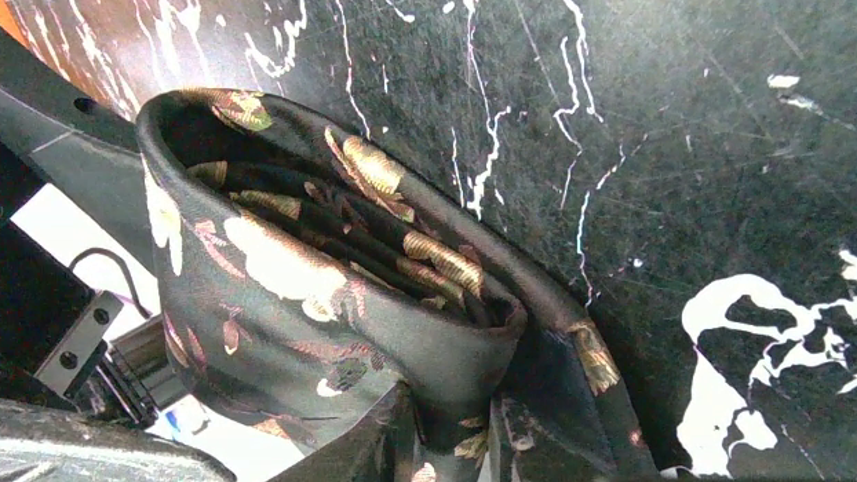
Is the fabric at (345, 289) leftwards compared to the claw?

Yes

